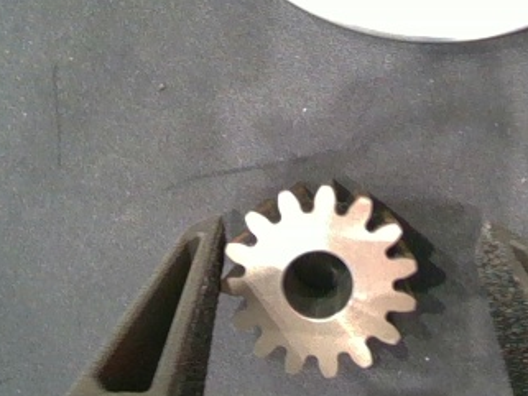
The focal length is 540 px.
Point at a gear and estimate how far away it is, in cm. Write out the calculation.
Pixel: (291, 286)
Endpoints: (248, 301), (404, 256)
Span in pixels = √((404 - 248)² + (301 - 256)²) = 162 px
Actual span ≈ 3.4 cm
Distance = focal length · actual span / span in pixels = 540 · 3.4 / 162 = 11.3 cm
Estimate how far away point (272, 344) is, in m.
0.113
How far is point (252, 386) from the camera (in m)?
0.148
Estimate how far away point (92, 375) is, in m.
0.078
